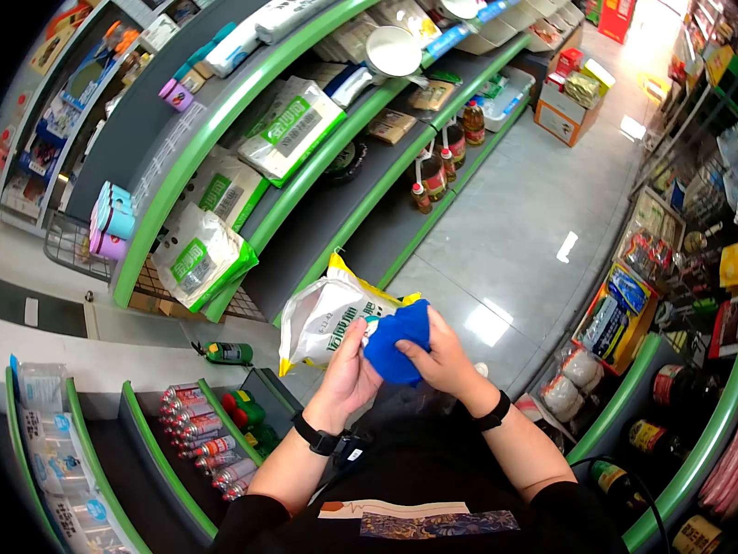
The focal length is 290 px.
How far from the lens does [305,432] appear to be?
33.5 cm

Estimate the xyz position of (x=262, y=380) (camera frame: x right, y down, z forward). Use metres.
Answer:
(-0.571, 0.541, 1.353)

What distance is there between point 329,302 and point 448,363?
0.573 m

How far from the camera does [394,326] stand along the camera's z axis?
327mm

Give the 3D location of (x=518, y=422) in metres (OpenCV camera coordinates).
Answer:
(0.195, 0.196, 0.305)

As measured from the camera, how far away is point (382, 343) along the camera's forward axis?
0.329 m

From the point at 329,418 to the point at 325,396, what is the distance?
0.031 m

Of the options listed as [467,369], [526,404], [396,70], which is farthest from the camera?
[526,404]

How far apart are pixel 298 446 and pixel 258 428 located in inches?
48.92

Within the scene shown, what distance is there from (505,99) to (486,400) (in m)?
1.496

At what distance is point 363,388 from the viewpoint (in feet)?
1.208

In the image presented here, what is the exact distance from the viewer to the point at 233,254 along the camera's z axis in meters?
0.565

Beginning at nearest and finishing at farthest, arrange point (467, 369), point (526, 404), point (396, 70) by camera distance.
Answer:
point (467, 369) → point (396, 70) → point (526, 404)

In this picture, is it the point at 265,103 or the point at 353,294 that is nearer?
the point at 265,103

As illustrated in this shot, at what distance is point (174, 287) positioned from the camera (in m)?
0.568

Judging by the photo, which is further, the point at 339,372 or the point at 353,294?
the point at 353,294

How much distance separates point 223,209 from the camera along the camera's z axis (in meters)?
0.590

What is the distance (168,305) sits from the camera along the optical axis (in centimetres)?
123.3

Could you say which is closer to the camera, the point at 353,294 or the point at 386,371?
the point at 386,371

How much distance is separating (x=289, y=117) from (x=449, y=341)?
54.4 centimetres

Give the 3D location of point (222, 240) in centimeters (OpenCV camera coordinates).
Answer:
(-31.5, -7.7, 54.9)

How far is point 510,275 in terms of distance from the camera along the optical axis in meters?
1.233

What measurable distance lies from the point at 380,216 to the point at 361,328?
37.08 inches
